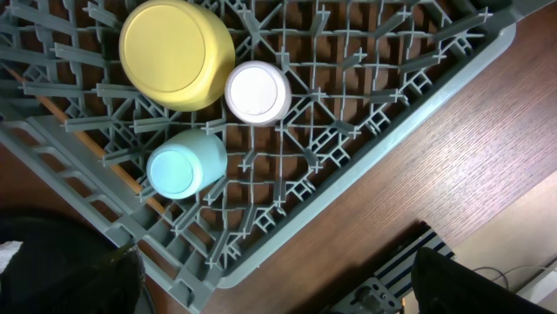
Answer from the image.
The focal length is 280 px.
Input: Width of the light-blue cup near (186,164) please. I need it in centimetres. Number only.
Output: 5.9
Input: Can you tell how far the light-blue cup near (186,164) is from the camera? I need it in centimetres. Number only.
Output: 27.8
